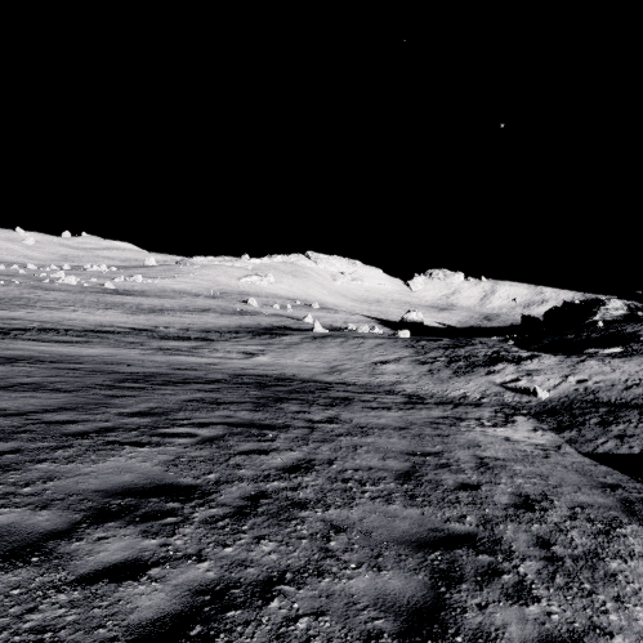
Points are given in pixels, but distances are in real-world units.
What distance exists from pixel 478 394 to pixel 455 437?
918 cm

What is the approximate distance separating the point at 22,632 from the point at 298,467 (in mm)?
4726

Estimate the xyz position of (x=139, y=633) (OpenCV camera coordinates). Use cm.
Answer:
(-145, 250, 318)

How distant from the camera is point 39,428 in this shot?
26.7ft

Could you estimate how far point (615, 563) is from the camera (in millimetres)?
4946

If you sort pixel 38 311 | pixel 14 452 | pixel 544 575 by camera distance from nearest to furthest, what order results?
pixel 544 575
pixel 14 452
pixel 38 311

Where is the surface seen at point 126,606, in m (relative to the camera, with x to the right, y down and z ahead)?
(-1.68, 2.48, 3.48)

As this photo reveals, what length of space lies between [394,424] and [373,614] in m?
8.62

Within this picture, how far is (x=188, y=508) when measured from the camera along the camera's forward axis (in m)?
5.44

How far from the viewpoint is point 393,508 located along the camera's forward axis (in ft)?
19.8

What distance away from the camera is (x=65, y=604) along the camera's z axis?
3445 mm

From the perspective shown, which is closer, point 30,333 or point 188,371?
point 188,371

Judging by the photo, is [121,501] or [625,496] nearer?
[121,501]

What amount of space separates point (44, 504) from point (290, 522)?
10.0 feet

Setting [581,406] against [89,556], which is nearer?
[89,556]

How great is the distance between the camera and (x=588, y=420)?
1567 cm

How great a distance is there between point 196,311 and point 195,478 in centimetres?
4841

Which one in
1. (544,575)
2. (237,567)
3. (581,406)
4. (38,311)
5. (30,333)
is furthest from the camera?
(38,311)

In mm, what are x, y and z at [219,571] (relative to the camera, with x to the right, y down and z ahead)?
(-1040, 2577, 4087)

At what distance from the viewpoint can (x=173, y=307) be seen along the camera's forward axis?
5382 cm

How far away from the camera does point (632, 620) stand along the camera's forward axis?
3778 millimetres

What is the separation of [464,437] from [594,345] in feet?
100

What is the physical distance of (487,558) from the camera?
188 inches
